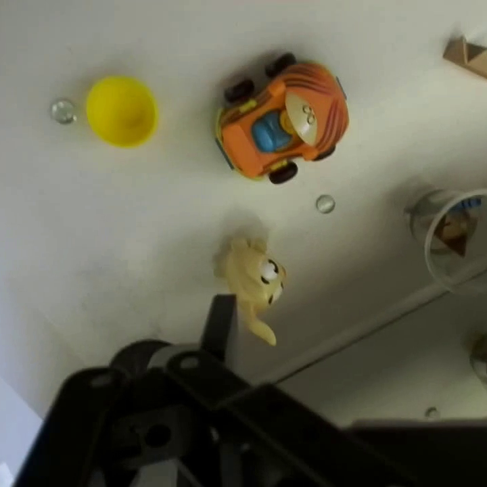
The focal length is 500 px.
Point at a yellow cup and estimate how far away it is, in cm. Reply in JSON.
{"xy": [122, 112], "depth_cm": 44.8}
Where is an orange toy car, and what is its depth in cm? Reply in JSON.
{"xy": [283, 122], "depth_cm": 42.5}
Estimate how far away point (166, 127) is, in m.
0.469
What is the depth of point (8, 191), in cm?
46.9
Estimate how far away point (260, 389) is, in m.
0.099
